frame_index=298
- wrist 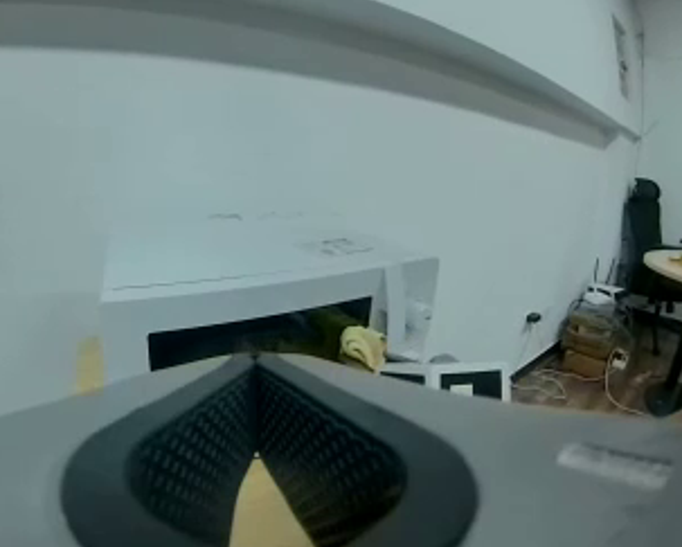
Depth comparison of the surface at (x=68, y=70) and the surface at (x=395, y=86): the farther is the surface at (x=395, y=86).
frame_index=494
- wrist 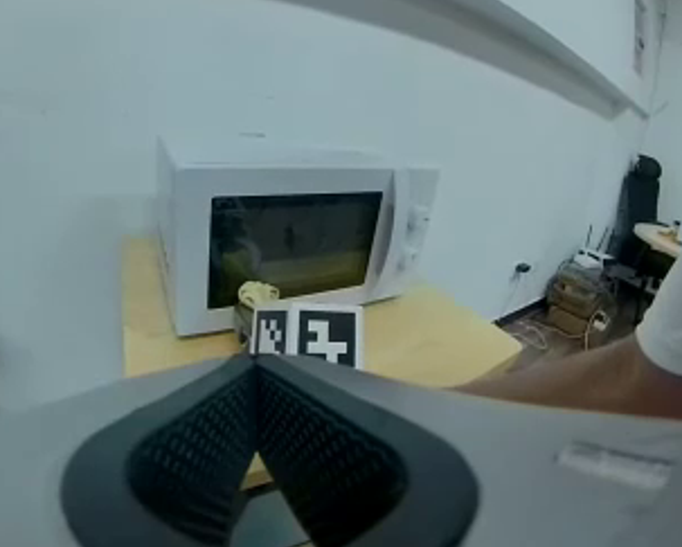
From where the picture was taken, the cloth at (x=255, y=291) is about 418 mm away.
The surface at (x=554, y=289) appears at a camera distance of 2295 mm.
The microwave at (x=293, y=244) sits 475 mm from the camera.
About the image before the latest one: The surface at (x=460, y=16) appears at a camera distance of 764 mm.
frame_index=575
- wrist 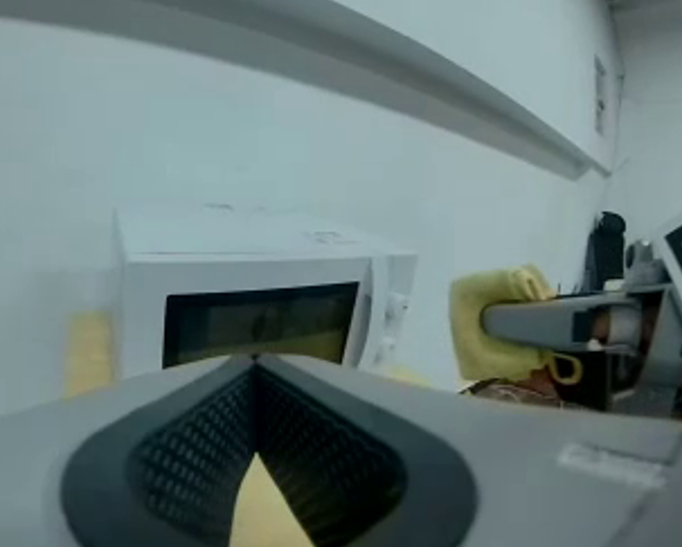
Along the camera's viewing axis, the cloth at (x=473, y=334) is 273 mm out.
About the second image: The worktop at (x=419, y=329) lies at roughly 614 mm from the camera.
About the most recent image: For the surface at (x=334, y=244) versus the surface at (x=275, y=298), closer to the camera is the surface at (x=275, y=298).
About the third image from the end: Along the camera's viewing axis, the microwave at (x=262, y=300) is 344 mm out.
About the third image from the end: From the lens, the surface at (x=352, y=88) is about 810 mm away.
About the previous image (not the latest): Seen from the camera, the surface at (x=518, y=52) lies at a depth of 1214 mm.
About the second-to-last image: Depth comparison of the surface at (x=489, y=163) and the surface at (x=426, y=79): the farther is the surface at (x=489, y=163).
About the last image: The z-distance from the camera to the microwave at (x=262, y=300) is 396 mm.
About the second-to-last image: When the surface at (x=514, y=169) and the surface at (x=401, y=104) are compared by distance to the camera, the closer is the surface at (x=401, y=104).
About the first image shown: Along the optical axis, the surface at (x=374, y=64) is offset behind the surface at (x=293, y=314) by 448 mm.
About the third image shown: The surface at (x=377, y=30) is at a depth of 731 mm.
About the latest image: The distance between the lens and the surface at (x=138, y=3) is 465 mm.
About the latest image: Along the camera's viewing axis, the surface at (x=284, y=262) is 395 mm out.
